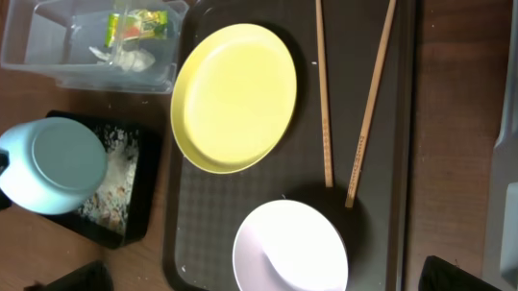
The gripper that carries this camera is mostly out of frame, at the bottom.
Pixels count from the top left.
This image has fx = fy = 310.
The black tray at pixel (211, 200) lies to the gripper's left.
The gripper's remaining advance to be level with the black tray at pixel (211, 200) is 0.278 metres.
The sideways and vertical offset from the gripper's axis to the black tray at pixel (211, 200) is 0.063 metres to the left and 0.130 metres down.
